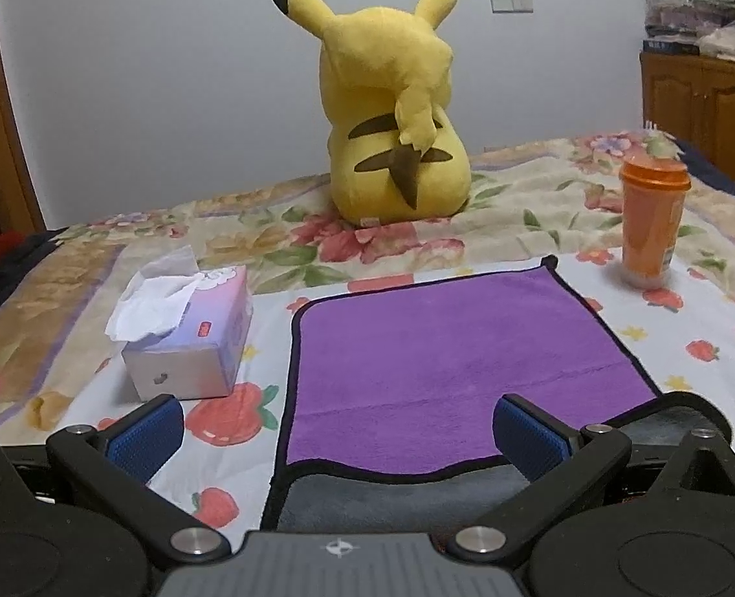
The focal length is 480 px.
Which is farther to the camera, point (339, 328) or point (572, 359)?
point (339, 328)

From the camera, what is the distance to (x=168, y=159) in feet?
5.304

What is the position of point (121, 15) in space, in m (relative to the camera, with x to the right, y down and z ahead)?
(-0.866, -1.009, 1.334)

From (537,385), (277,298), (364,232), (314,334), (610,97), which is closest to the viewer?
(537,385)

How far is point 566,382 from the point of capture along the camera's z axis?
351 mm

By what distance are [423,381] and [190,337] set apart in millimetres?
190

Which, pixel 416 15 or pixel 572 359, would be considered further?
pixel 416 15

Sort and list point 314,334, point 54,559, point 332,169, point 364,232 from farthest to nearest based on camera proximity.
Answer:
point 332,169
point 364,232
point 314,334
point 54,559

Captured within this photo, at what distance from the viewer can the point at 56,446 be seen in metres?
0.079

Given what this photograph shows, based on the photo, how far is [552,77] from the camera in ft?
5.315

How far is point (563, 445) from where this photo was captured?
0.102 meters

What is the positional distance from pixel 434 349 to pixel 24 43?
1915 millimetres

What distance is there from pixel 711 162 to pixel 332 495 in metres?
1.764

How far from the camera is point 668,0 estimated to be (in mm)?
1298

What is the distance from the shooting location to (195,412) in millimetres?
373

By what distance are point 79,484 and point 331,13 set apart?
844mm

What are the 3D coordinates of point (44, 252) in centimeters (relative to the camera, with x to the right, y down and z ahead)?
(-59.4, -8.3, 74.3)

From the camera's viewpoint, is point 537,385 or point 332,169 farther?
point 332,169

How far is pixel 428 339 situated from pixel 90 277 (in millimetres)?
546

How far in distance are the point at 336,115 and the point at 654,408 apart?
650 mm

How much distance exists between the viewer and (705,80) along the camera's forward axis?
1242 millimetres

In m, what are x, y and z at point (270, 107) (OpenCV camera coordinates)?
(-0.336, -0.671, 1.578)

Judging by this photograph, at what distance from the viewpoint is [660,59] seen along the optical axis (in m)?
1.458
